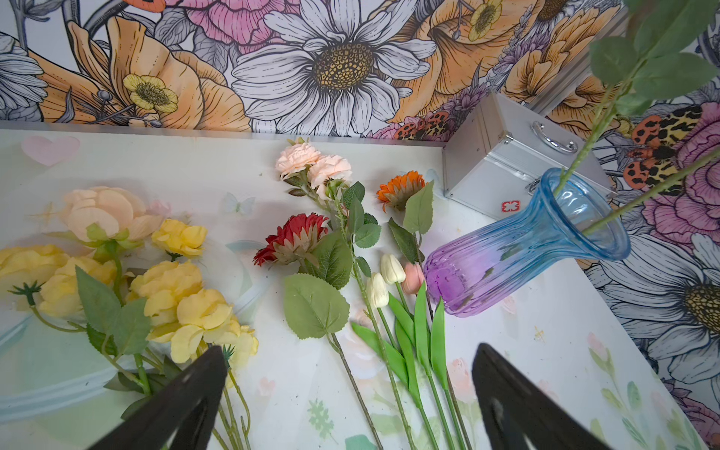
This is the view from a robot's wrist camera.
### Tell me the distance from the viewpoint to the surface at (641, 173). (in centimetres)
About 54.0 cm.

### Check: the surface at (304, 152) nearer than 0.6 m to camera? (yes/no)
Yes.

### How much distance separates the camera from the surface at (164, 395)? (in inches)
About 2.8 in.

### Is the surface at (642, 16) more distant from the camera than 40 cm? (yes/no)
No.

